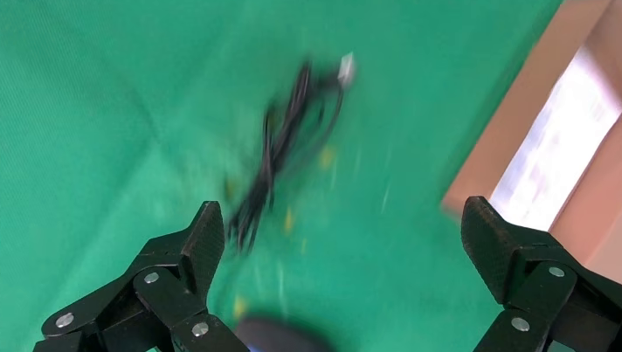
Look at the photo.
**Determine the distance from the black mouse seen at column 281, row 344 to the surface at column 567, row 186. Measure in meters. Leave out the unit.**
0.363

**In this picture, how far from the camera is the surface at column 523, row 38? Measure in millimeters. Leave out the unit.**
397

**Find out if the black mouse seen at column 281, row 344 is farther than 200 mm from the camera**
Yes

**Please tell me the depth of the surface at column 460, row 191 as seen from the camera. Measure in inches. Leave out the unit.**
14.7

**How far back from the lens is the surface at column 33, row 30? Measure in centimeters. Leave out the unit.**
23.2

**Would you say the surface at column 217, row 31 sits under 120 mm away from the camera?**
No

